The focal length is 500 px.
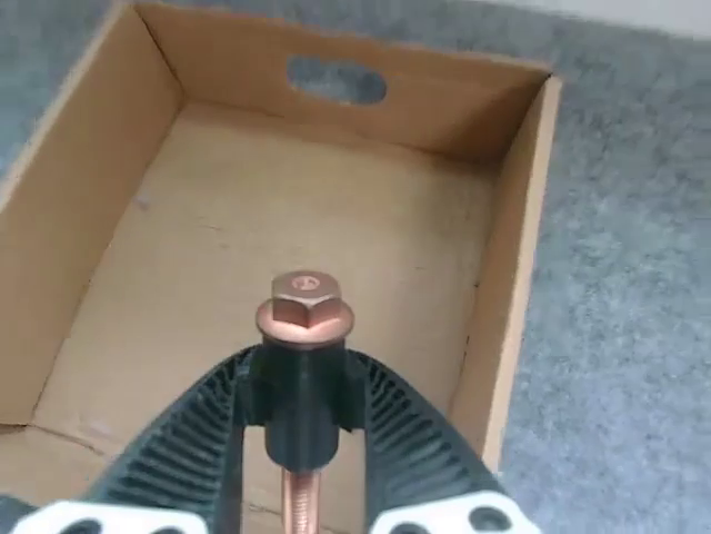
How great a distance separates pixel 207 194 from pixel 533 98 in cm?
17.0

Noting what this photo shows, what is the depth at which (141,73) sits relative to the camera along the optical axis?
0.249 m

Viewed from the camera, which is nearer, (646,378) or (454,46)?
(646,378)

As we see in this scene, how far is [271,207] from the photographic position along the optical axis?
0.871 feet

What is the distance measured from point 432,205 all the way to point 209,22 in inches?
5.38

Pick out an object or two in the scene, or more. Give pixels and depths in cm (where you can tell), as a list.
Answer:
- dark sleeve (300,412): 11.3 cm
- box (506,288)
- copper bolt (304,308): 10.4 cm

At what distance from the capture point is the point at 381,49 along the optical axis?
0.216 meters

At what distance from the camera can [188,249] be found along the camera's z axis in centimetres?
26.0

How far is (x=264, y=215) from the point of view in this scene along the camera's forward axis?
0.866ft

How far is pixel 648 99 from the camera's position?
0.279 meters

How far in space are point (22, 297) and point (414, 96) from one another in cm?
19.2

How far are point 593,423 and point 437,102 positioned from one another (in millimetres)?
159

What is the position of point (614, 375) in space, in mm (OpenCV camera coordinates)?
(112, 48, 224)

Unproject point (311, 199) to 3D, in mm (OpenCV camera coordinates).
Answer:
(-28, -36, 265)

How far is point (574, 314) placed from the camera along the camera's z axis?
23.6 centimetres

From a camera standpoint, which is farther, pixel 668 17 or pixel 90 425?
pixel 668 17

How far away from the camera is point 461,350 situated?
23.0 cm
